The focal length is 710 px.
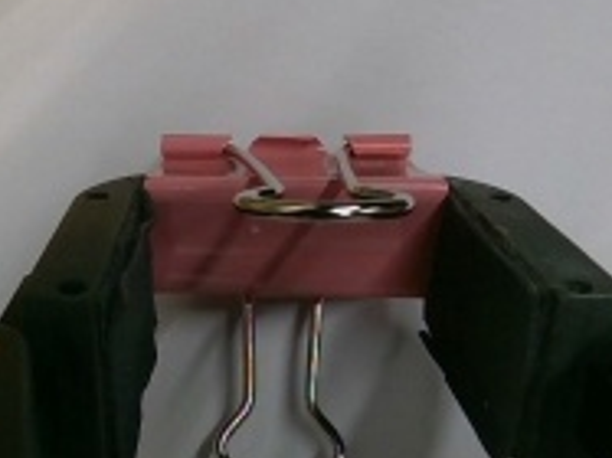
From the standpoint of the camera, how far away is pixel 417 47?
144 millimetres

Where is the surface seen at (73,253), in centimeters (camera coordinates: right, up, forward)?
(-2.6, -0.3, 7.8)

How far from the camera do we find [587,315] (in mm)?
74

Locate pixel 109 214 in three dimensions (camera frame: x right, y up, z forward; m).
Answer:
(-0.024, 0.002, 0.086)

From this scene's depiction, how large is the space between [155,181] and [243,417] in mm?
38

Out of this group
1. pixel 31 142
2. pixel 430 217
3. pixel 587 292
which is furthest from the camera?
pixel 31 142

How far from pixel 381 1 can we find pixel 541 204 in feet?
0.18

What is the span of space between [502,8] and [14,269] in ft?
0.36

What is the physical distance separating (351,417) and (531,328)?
0.04m

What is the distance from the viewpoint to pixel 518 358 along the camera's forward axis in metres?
0.08

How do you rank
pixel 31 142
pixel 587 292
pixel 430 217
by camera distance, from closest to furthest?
pixel 587 292, pixel 430 217, pixel 31 142

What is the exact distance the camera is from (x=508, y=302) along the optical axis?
80 millimetres

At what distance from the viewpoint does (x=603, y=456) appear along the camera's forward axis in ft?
0.25

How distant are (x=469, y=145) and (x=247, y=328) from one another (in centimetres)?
5.4

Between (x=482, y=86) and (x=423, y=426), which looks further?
(x=482, y=86)

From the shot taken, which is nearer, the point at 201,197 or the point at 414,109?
the point at 201,197

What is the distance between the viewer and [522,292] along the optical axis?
0.08m

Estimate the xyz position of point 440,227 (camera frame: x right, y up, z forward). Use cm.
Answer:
(1.8, 0.0, 9.6)

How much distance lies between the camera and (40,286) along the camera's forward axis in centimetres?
7.1

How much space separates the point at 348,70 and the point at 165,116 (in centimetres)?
3.7

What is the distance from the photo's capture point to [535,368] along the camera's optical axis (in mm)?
76

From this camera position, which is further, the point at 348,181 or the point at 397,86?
the point at 397,86

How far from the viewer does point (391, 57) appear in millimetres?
143
